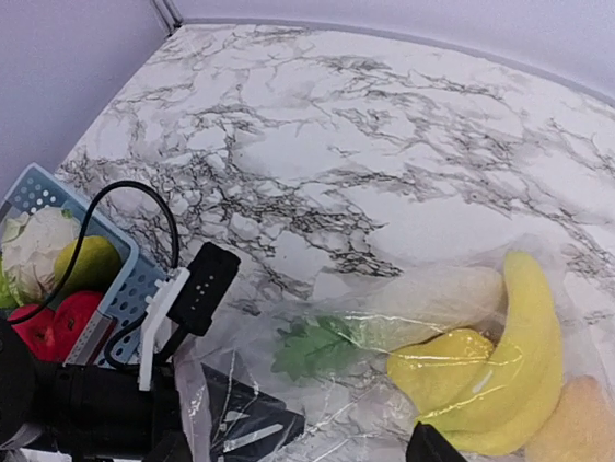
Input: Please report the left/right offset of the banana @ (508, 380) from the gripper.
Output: 121 millimeters right.
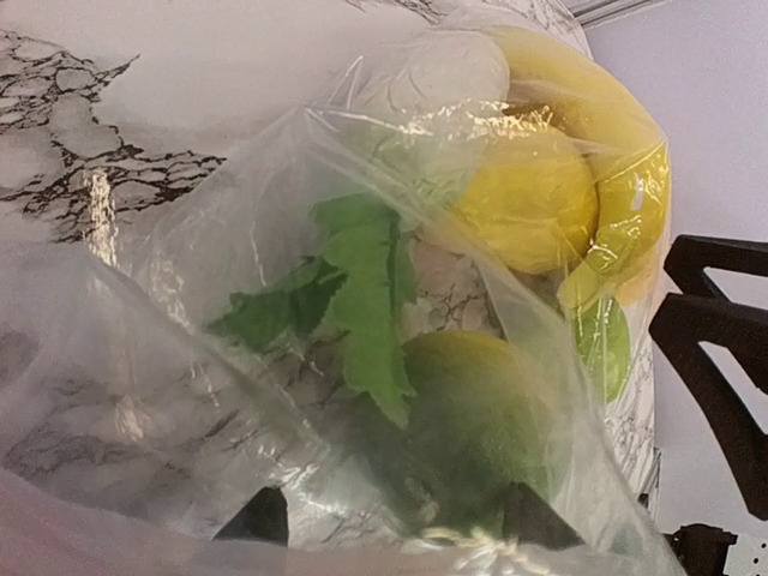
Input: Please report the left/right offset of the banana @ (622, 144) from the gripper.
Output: 92 millimeters right.
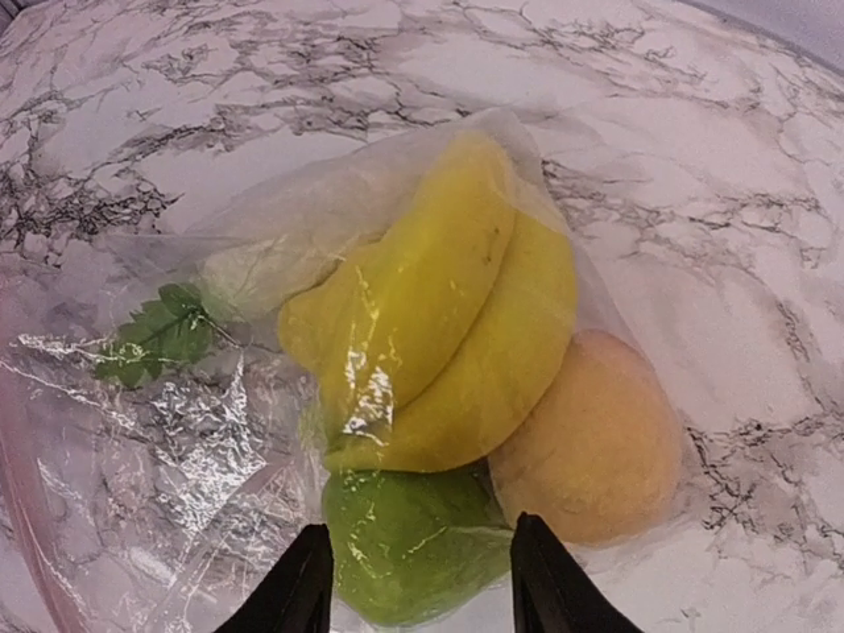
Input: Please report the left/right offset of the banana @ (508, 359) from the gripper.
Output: 26 millimeters right.
